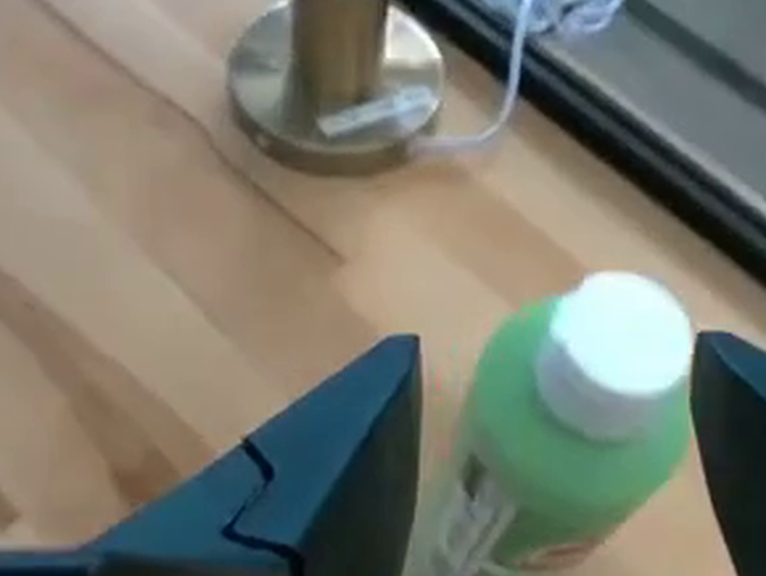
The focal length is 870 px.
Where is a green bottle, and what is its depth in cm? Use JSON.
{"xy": [566, 455], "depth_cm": 17.6}
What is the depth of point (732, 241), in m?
0.386
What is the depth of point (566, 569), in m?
0.220
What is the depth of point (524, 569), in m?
0.217
